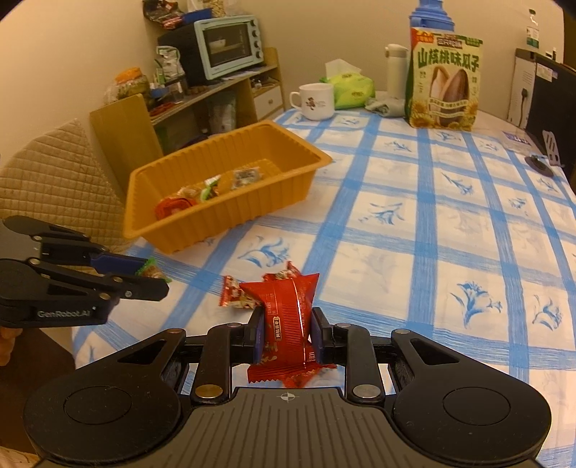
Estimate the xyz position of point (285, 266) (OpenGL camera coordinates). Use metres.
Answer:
(-0.002, -0.019, -0.299)

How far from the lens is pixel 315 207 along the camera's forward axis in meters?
0.366

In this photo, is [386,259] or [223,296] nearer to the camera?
[223,296]

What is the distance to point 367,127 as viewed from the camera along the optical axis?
0.540 m

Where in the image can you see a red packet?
(288, 310)

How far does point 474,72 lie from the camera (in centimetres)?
40.6

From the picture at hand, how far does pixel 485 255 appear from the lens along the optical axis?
10.60 inches

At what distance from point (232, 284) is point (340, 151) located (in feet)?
1.120

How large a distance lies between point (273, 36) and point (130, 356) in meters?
1.567

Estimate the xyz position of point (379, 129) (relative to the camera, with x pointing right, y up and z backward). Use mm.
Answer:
(208, 270, -539)

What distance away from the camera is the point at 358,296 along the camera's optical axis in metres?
0.261

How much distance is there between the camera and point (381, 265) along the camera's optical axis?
284mm

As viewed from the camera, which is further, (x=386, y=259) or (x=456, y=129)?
(x=456, y=129)

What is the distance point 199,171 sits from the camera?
44.9 cm

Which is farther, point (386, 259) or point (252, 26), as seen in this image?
point (252, 26)

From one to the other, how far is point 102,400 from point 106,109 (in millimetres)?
1061

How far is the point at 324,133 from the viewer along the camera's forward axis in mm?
542

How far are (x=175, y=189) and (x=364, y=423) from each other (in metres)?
0.476
